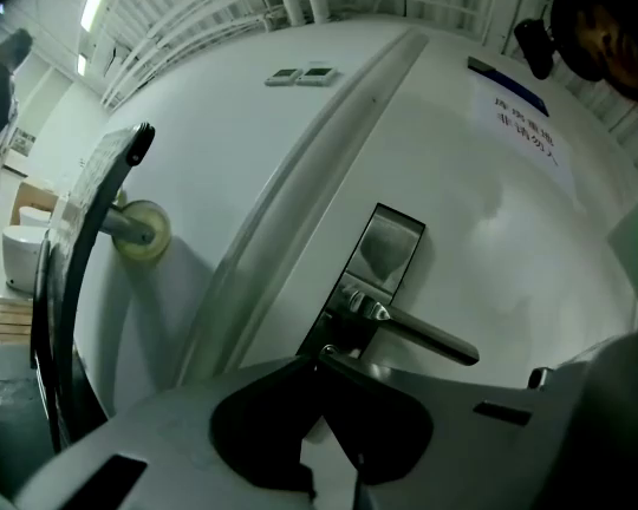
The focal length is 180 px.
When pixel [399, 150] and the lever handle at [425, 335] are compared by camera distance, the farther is pixel [399, 150].
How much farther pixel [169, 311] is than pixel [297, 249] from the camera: 3.9 cm.
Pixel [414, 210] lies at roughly 22.1 cm from the camera.
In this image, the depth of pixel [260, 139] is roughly 32.9 cm.
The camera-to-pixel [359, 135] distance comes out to 26.4 cm.
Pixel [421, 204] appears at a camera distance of 22.1 cm.
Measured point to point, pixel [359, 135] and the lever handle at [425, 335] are 29.7 cm apart.
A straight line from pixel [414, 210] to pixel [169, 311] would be 45.3 cm long.
